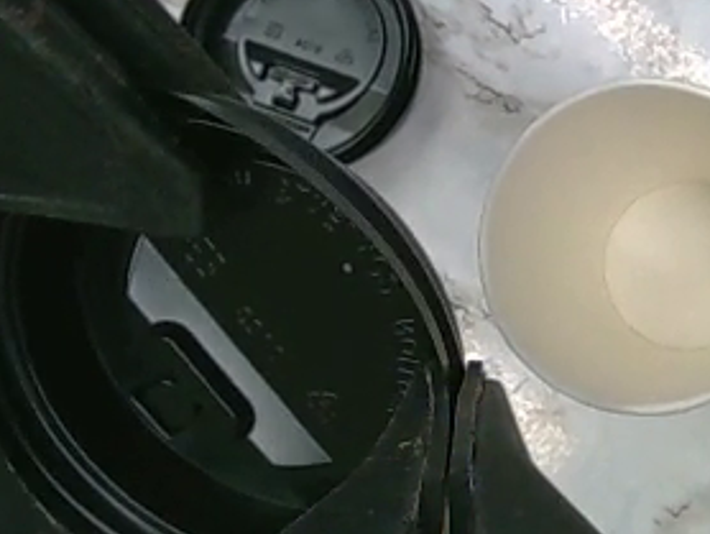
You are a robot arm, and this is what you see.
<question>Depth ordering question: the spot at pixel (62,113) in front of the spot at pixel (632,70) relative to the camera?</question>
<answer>Yes</answer>
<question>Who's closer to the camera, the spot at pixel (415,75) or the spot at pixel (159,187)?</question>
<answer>The spot at pixel (159,187)</answer>
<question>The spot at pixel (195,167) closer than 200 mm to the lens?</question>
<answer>Yes</answer>
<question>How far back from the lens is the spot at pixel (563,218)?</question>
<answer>~313 mm</answer>
